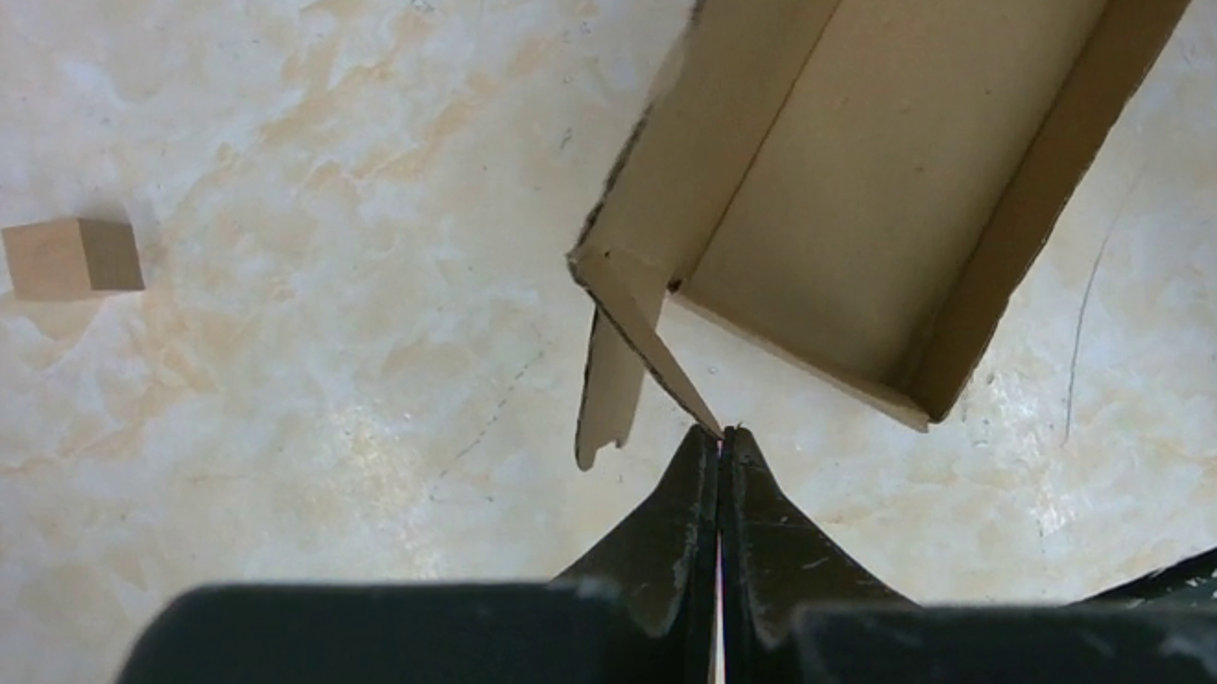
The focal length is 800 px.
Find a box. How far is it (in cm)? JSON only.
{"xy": [70, 253], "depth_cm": 25.5}
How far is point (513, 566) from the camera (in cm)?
29.3
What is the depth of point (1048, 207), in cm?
26.3
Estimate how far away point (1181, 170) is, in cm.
29.0
